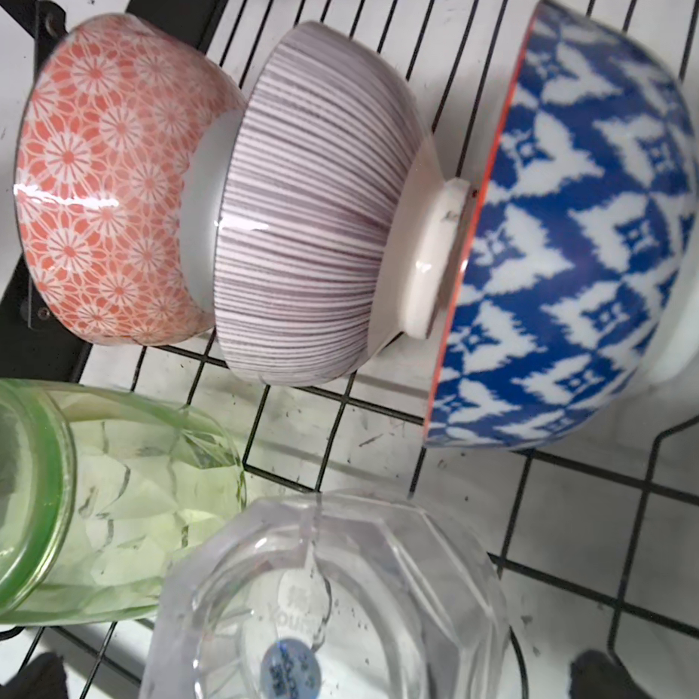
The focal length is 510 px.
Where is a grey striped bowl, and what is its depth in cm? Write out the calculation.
Pixel: (330, 138)
Opposite edges: (224, 185), (390, 230)
Size in pixels = √((390 - 224)² + (230 - 185)²) = 172 px
Real size ≈ 4.5 cm
Depth = focal length × real size / size in pixels = 510 × 4.5 / 172 = 13.3 cm
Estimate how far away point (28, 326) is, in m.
0.22
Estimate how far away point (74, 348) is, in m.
0.25
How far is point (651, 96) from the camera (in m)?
0.10
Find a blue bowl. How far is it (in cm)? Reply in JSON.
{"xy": [575, 242], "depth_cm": 10.0}
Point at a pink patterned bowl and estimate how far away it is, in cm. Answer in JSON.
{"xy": [134, 110], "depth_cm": 15.5}
